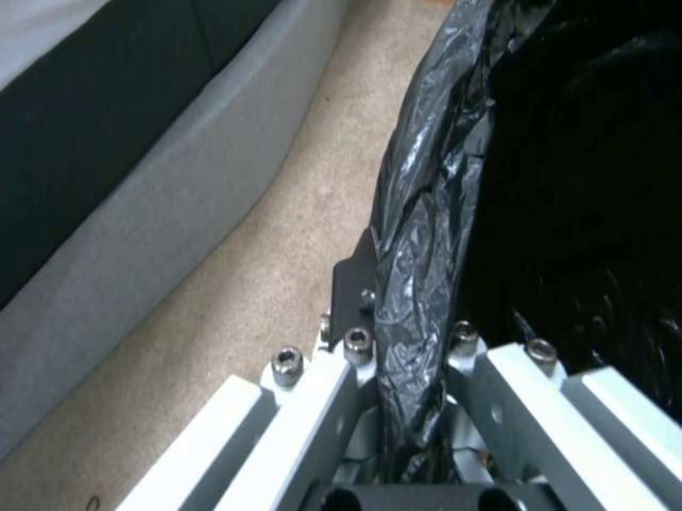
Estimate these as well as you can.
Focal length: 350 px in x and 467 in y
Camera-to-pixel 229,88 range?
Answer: Its depth is about 50.4 centimeters.
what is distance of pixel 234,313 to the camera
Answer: Somewhere near 50.4 centimeters.
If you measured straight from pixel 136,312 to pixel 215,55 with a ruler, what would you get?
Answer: Somewhere around 30.0 centimeters.
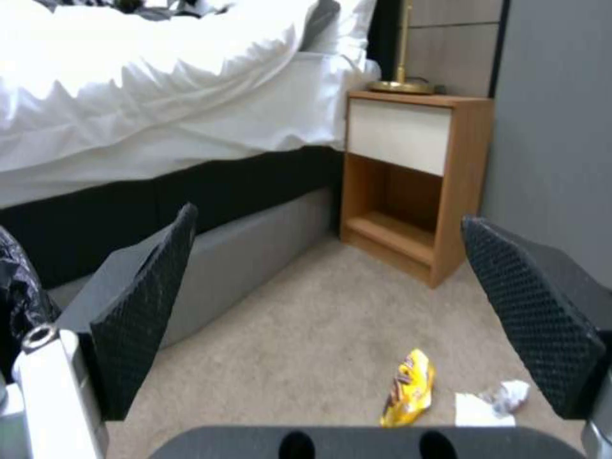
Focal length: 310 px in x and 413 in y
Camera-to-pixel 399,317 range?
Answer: Its depth is about 82.2 centimeters.
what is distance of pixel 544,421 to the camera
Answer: Somewhere near 57.9 centimeters.
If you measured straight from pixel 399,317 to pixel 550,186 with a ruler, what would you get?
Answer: Somewhere around 60.8 centimeters.
